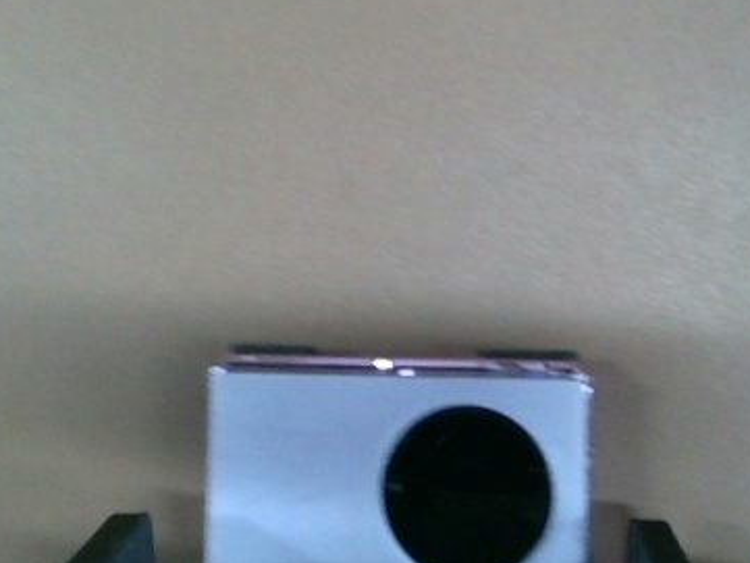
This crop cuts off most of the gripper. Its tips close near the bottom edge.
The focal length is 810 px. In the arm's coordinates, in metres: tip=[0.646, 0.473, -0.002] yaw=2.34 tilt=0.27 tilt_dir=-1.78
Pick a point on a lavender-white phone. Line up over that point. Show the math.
Lavender-white phone: at (393, 543)
Where the gripper would land: (396, 537)
Offset right in the image ≈ 0.003 m
Offset up in the image ≈ 0.004 m
Image right, in the arm's axes = (cos(yaw), sin(yaw)) = (cos(2.34), sin(2.34)) = (-0.696, 0.718)
Image up, in the arm's axes = (-sin(yaw), cos(yaw)) = (-0.718, -0.696)
Move = offset right × image right + offset up × image up = 0.003 × (-0.696, 0.718) + 0.004 × (-0.718, -0.696) = (-0.005, -0.001) m
New position = tip + move = (0.646, 0.473) + (-0.005, -0.001) = (0.641, 0.472) m
Distance to move = √((-0.005)² + (-0.001)²) = 0.005 m
Lined up to begin with (within 0.02 m)? 0.005 < 0.02, so yes
